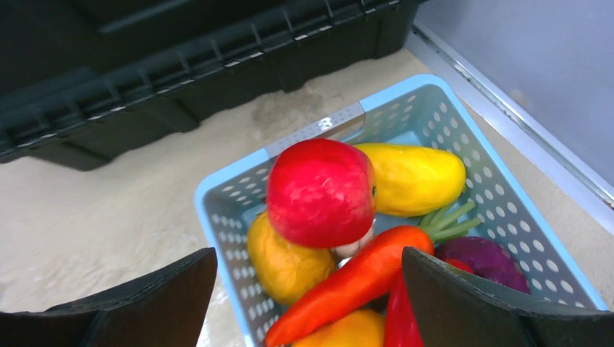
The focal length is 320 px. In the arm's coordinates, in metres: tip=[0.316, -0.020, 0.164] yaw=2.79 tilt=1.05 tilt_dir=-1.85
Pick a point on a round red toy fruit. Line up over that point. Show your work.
Round red toy fruit: pixel (321, 191)
Going straight down, the gripper lands at: (327, 263)
Offset right in the image: about 0.004 m
Offset up in the image: about 0.039 m
Image right, in the arm's axes = (cos(yaw), sin(yaw)) = (cos(2.79), sin(2.79)) = (-0.939, 0.344)
Image up, in the arm's axes = (-sin(yaw), cos(yaw)) = (-0.344, -0.939)
Move = offset right * image right + offset up * image up = 0.004 * (-0.939, 0.344) + 0.039 * (-0.344, -0.939) = (-0.017, -0.035) m
Target = tip + move = (0.316, -0.020) + (-0.017, -0.035) = (0.299, -0.055) m
Distance to move = sqrt((-0.017)^2 + (-0.035)^2) = 0.039 m
Already lined up (within 0.02 m)? 0.039 >= 0.02, so no
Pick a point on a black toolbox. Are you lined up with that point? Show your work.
Black toolbox: pixel (107, 87)
Going straight down, the gripper lands at: (327, 263)
Offset right in the image: about -0.145 m
Offset up in the image: about 0.120 m
Image right, in the arm's axes = (cos(yaw), sin(yaw)) = (cos(2.79), sin(2.79)) = (-0.939, 0.344)
Image up, in the arm's axes = (-sin(yaw), cos(yaw)) = (-0.344, -0.939)
Move = offset right * image right + offset up * image up = -0.145 * (-0.939, 0.344) + 0.120 * (-0.344, -0.939) = (0.095, -0.163) m
Target = tip + move = (0.316, -0.020) + (0.095, -0.163) = (0.411, -0.183) m
Distance to move = sqrt(0.095^2 + (-0.163)^2) = 0.189 m
Lined up (within 0.02 m)? 0.189 >= 0.02, so no
